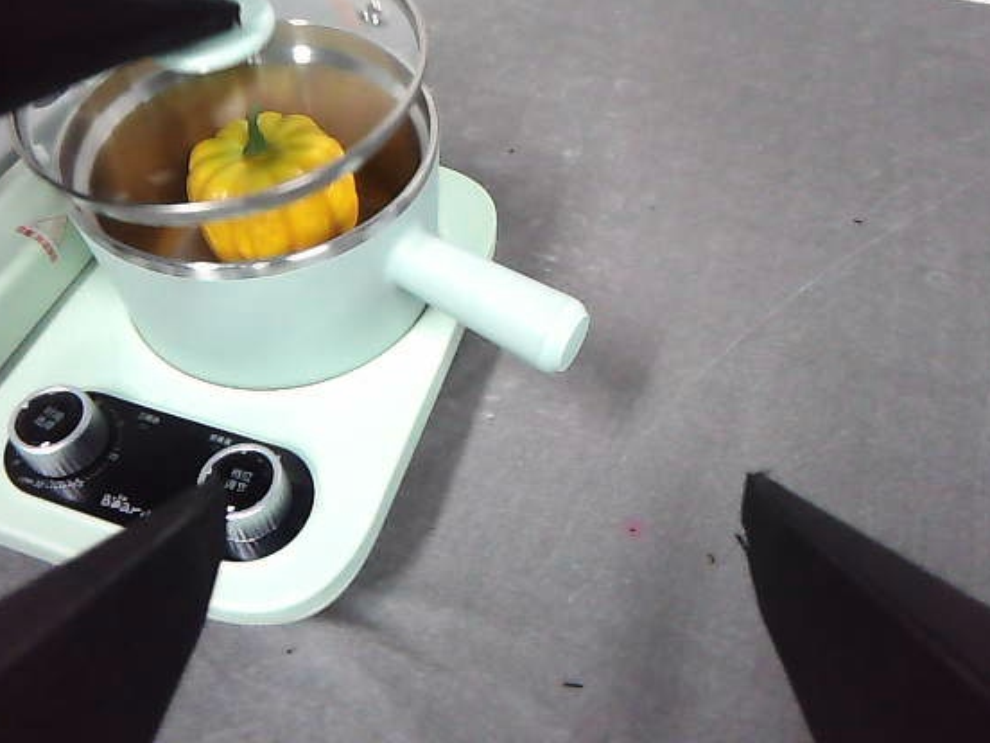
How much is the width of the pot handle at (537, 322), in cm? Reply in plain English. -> Edge to edge, the pot handle at (537, 322) spans 2.8 cm.
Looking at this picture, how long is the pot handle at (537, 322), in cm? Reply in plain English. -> Lengthwise, the pot handle at (537, 322) comes in at around 8.6 cm.
